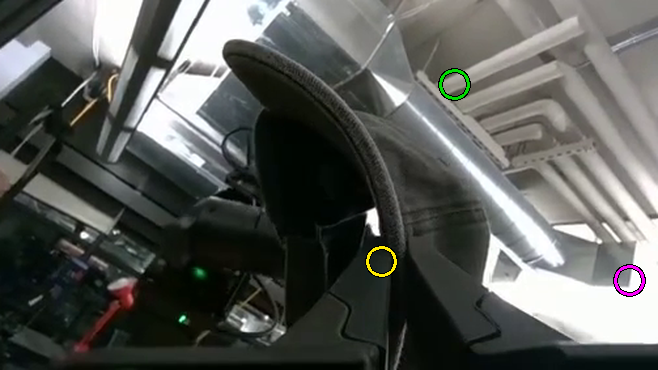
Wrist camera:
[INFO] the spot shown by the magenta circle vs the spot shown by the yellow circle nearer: the spot shown by the yellow circle
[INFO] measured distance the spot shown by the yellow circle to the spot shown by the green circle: 2.14 m
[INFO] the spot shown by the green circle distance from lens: 2.07 m
